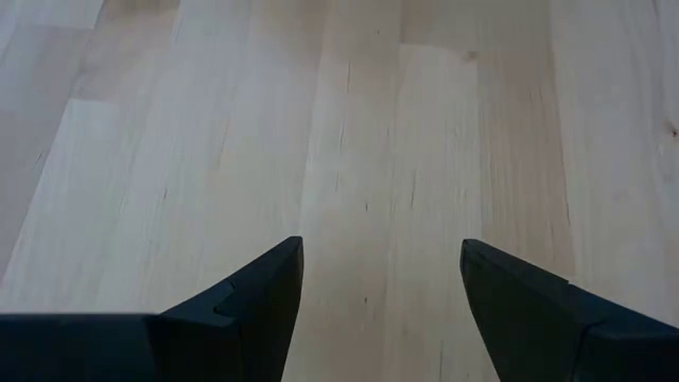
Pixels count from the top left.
From this vantage point, how far off is pixel (123, 232)? In inches, please. Number only. -> 6.8
Check the photo: how much farther is pixel (348, 262) than pixel (629, 349)? In inches, please. Number only. -> 4.8
Tell me the distance between the camera and pixel (369, 56). In inches, please. Number only. -> 8.1
How far is pixel (296, 21) from me, looking through this camera? In inches, please. Number only. -> 8.3
Pixel (32, 42) or pixel (435, 357): which one is farther away from the camera? -> pixel (32, 42)
In three-dimensional space, how far apart are pixel (123, 232) and pixel (32, 42)? In inches, please. Number only. -> 5.4
